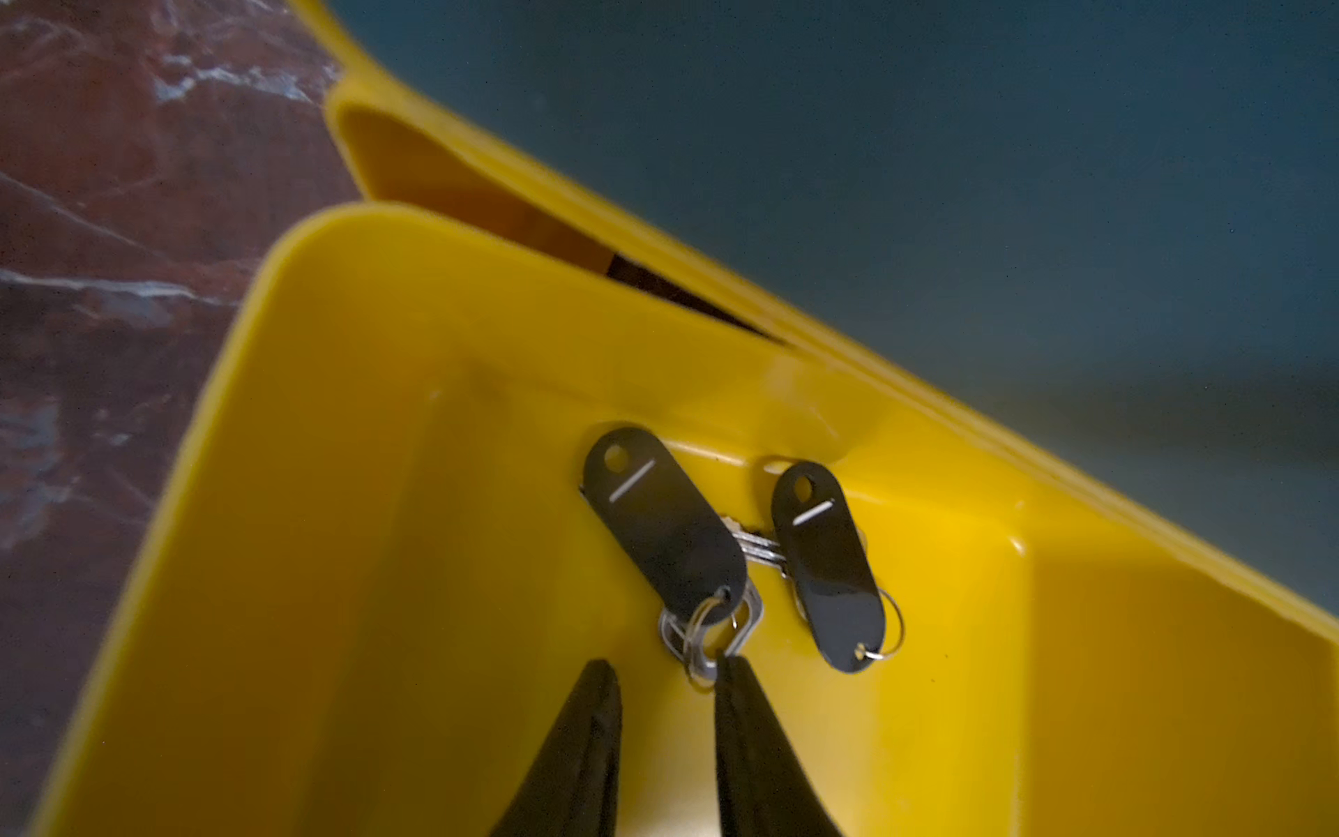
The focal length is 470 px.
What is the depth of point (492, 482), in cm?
10.6
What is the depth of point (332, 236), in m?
0.05
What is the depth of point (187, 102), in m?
0.11
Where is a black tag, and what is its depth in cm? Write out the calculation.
Position in the image: (662, 521)
Edges: (627, 554), (703, 497)
Size in pixels = sqrt((703 - 627)^2 + (554 - 497)^2) = 95 px
True size: about 2.1 cm
Distance from the camera = focal length * true size / size in pixels = 470 * 2.1 / 95 = 10.4 cm
